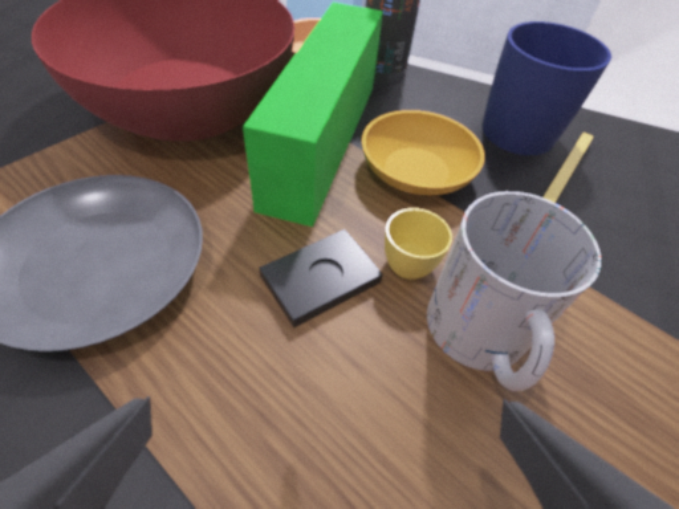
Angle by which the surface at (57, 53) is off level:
71°
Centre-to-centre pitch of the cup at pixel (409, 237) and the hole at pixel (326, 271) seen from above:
67 millimetres
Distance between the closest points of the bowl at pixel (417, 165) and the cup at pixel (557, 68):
42 millimetres
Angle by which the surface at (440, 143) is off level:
39°
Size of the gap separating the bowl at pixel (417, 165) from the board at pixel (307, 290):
60 millimetres
